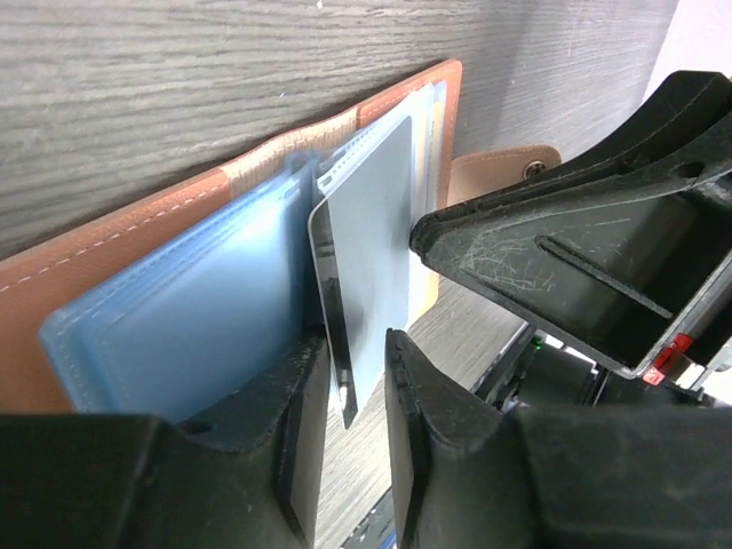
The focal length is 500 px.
Q1. Depth reading at the spot at (287, 372)? Measure in cm.
A1. around 11 centimeters

Q2. How far is the spot at (140, 61) from me, looking through this camera? Measure in cm.
A2. around 8 centimeters

Q3. At what distance from the camera does the spot at (187, 309) appear? Measure in cm.
A3. around 9 centimeters

Q4. The spot at (64, 209) and the spot at (281, 72): which one is nearer to the camera?
A4. the spot at (64, 209)

Q5. Along the viewing direction, how far away is the spot at (320, 379)? Measure in cm.
A5. around 12 centimeters

